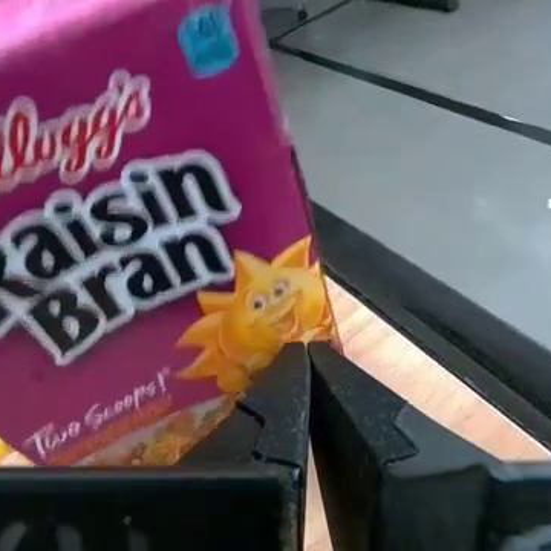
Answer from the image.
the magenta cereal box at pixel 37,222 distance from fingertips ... 2.4 in
